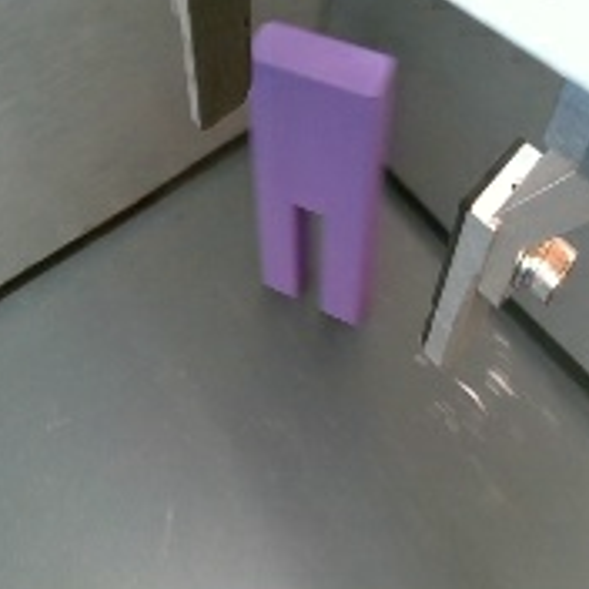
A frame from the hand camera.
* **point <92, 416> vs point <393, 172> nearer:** Point <92, 416>.
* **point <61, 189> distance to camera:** 27.9 cm.
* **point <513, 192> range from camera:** 10.6 cm.
